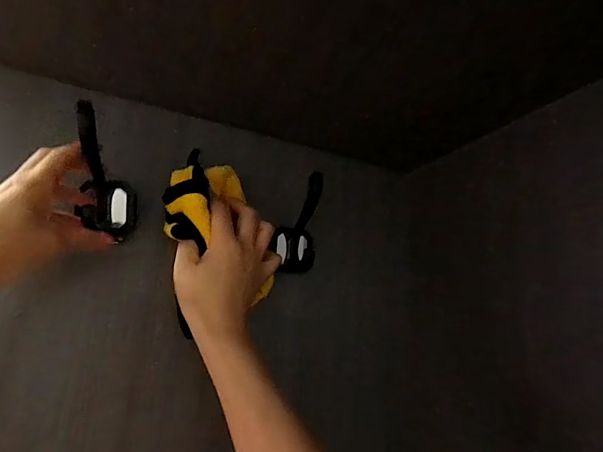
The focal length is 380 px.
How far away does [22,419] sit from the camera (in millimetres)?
334

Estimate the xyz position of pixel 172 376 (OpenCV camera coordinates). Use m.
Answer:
(-0.137, 0.159, 0.399)

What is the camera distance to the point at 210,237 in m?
0.354

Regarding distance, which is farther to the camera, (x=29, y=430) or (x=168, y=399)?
(x=168, y=399)

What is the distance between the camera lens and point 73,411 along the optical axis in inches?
13.89

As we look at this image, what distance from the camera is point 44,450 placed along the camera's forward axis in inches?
13.22

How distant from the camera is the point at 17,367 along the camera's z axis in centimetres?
34.0

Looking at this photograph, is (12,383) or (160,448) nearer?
(12,383)

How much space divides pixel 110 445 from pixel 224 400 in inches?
5.92

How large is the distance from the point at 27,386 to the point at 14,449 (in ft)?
0.166

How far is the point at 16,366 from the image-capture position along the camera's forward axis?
339 millimetres

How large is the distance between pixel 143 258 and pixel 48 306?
0.095 meters

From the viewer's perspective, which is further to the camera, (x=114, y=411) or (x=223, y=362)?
(x=114, y=411)

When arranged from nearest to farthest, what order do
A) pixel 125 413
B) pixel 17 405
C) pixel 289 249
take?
pixel 17 405, pixel 125 413, pixel 289 249

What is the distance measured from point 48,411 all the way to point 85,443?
1.78 inches

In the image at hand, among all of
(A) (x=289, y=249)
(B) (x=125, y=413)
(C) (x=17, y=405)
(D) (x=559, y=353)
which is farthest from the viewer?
(A) (x=289, y=249)

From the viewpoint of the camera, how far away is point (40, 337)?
0.352 metres

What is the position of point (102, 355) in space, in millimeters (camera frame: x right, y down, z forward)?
(-198, 129, 375)

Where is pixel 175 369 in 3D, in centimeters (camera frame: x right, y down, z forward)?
(-13.4, 15.3, 40.3)

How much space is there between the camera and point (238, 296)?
342 millimetres

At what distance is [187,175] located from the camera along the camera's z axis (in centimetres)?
36.1

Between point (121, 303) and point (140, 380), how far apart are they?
8.1cm

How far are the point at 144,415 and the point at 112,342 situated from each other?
0.080m
